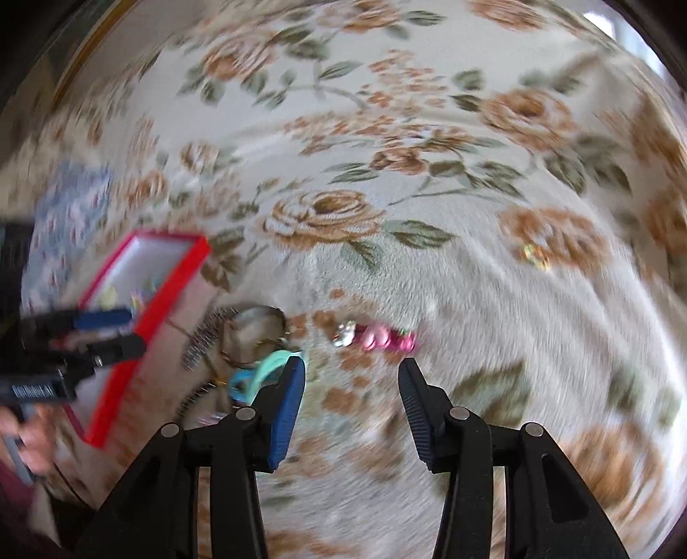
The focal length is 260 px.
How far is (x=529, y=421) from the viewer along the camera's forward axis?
12.5 cm

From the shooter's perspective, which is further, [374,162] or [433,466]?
[374,162]

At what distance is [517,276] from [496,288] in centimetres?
2.8

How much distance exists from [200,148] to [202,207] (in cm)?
18.0

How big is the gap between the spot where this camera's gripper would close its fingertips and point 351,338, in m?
0.060

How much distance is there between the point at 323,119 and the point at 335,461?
50.7cm

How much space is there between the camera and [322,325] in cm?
20.5

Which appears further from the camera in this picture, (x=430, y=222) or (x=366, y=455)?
(x=430, y=222)

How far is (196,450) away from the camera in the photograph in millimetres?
61

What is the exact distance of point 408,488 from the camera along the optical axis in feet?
0.385

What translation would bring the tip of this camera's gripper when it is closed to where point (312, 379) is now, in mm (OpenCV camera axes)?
(-27, 23, 49)

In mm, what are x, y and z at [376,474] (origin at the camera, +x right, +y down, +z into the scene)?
(16, 104, 128)

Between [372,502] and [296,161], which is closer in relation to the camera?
[372,502]

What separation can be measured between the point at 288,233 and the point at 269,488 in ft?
0.807

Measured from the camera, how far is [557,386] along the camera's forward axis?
0.132 metres

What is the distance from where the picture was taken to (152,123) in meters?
0.406

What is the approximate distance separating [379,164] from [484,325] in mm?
281

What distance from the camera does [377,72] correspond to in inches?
13.57

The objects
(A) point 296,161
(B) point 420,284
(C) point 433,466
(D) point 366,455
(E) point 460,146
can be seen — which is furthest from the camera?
(A) point 296,161

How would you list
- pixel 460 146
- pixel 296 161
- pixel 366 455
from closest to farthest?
1. pixel 366 455
2. pixel 460 146
3. pixel 296 161

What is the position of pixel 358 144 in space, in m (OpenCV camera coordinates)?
(0.017, -0.250, 0.390)

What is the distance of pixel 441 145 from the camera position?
1.160ft

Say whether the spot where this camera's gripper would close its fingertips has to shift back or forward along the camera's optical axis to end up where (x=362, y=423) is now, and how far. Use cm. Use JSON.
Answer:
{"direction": "forward", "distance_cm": 2.2}

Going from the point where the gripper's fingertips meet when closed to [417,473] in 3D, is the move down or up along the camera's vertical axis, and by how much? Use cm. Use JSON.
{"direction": "down", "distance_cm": 6.6}

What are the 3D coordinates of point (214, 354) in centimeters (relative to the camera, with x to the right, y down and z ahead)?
(-11.7, 5.3, 20.7)

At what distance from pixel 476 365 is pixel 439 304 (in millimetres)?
55

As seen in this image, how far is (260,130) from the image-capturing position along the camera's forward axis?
434 millimetres
